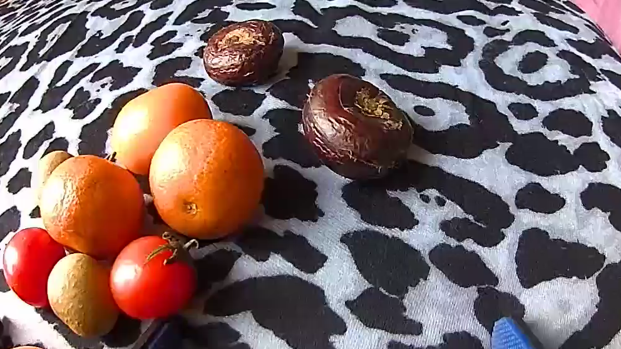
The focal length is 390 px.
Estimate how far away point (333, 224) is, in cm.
13.3
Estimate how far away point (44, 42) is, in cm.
23.4
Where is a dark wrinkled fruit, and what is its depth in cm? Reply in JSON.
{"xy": [357, 130], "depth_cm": 12.7}
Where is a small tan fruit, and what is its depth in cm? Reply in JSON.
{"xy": [82, 302], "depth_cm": 9.8}
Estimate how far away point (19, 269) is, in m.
0.10
